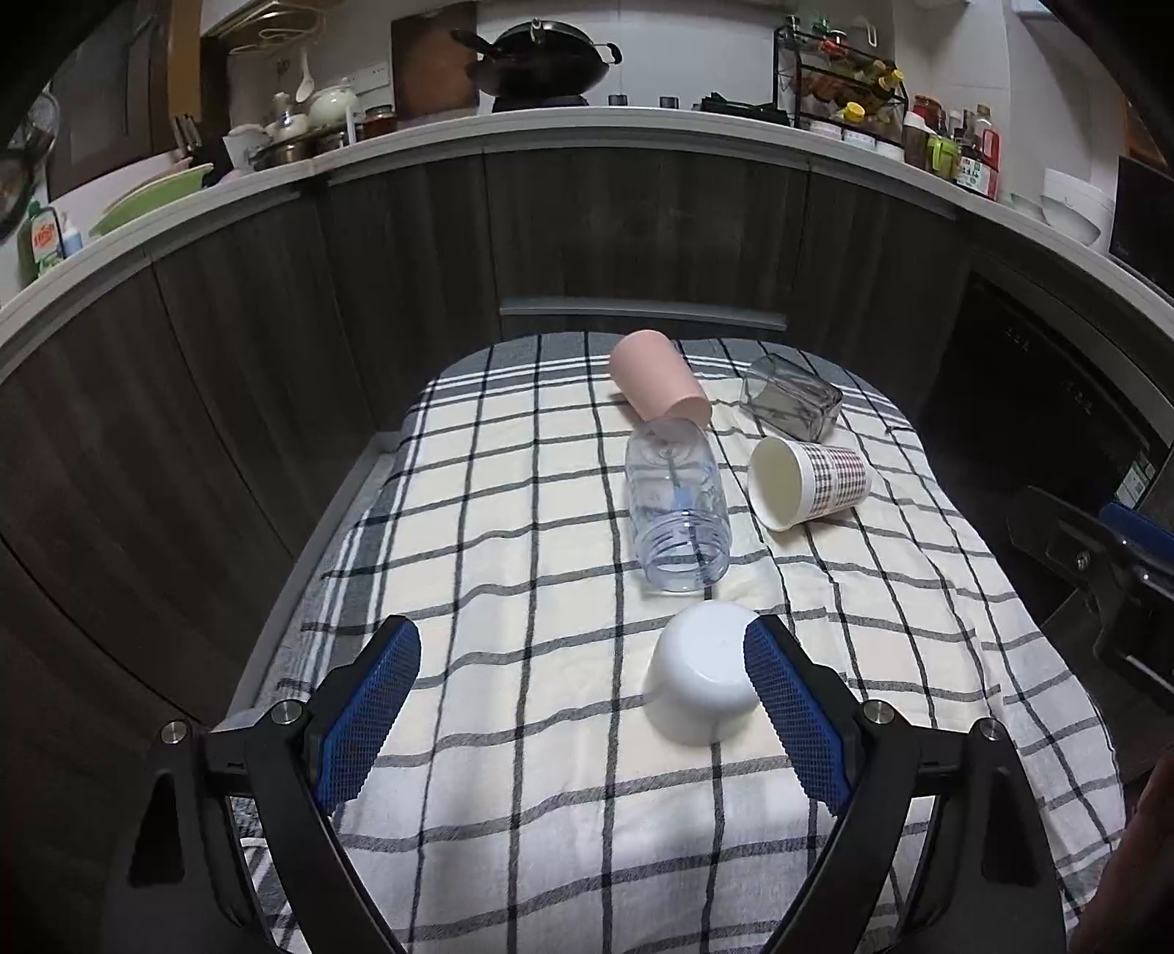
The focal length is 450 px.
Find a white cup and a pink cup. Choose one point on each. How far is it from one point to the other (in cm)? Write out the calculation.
White cup: at (797, 481), depth: about 29.9 cm
Pink cup: at (646, 365), depth: about 41.1 cm
Difference in the image plane: about 14.8 cm
Depth difference = 41.1 - 29.9 = 11.2 cm
Distance = sqrt(difference in the image plane^2 + depth difference^2) = sqrt(14.8^2 + 11.2^2) = 18.6 cm
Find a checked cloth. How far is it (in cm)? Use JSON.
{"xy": [523, 809], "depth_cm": 19.4}
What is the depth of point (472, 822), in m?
0.184
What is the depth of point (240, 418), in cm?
61.1
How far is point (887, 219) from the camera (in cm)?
59.7
